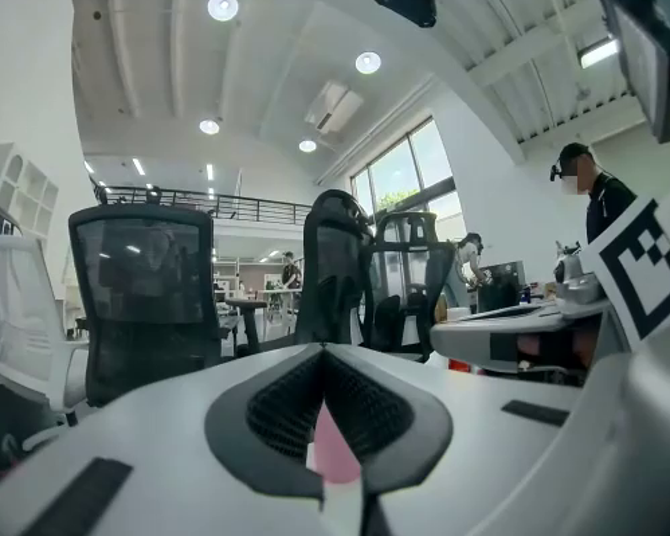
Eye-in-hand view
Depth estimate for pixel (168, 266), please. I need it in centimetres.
44.9
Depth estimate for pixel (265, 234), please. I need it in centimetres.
477.0
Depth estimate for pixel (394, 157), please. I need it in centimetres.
425.4
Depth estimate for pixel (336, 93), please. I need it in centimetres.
332.2
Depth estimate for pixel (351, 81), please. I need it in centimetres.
324.1
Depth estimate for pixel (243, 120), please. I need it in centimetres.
401.7
